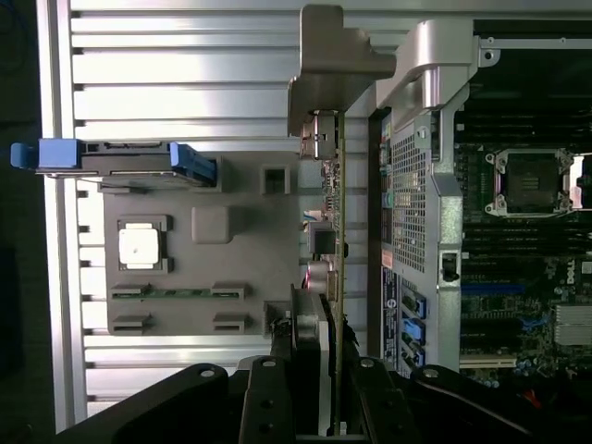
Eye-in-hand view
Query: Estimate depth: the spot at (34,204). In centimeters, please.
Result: 130.4 cm.
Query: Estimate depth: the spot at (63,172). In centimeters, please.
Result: 25.6 cm.
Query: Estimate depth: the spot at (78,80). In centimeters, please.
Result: 40.8 cm.
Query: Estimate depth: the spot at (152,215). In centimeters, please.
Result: 39.8 cm.
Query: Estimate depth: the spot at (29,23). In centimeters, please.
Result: 128.9 cm.
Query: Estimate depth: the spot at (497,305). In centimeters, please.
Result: 40.6 cm.
